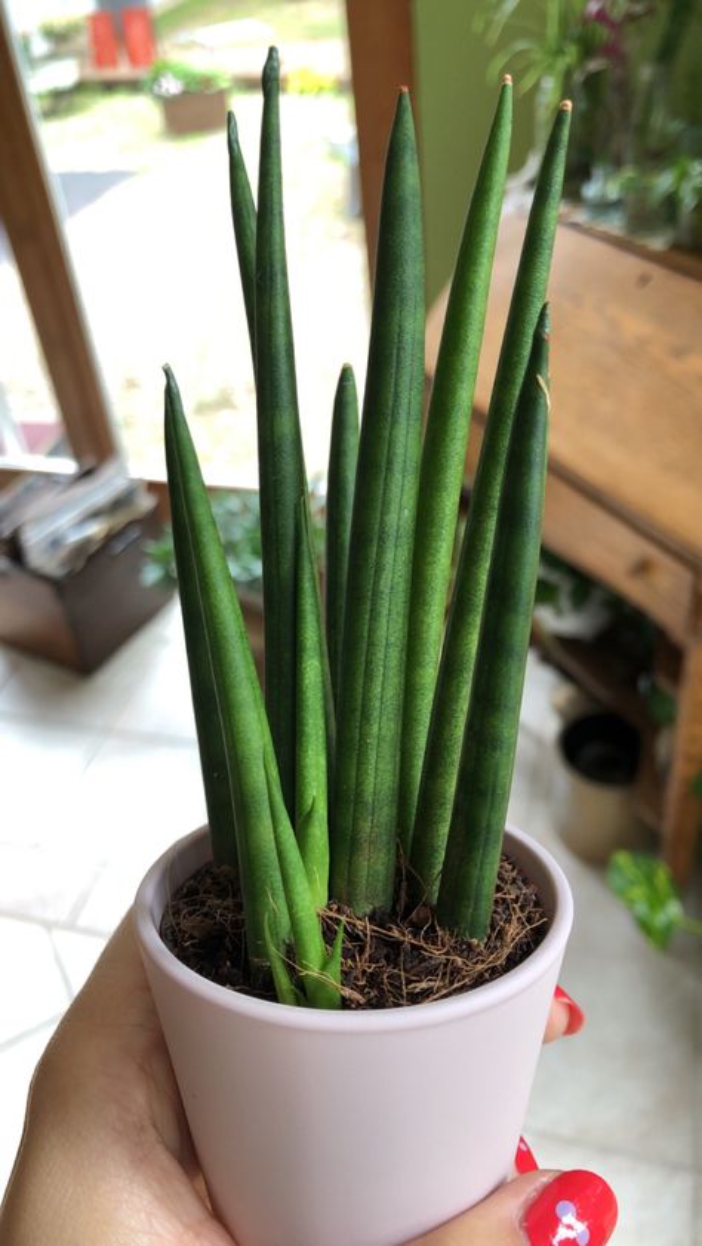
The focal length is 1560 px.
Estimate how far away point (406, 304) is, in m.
0.298
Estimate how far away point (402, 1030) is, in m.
0.322
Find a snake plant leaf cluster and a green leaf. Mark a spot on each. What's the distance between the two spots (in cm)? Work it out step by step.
Snake plant leaf cluster: pixel (388, 619), depth ≈ 32.5 cm
Green leaf: pixel (379, 548), depth ≈ 31.7 cm
Offset in the image plane ≈ 1.5 cm
Depth offset = 32.5 - 31.7 = 0.8 cm
Straight-line distance = √(offset in the image plane² + depth offset²) = √(1.5² + 0.8²) = 1.7 cm
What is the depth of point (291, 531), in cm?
33.4
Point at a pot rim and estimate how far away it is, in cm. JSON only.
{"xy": [359, 1017], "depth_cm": 32.1}
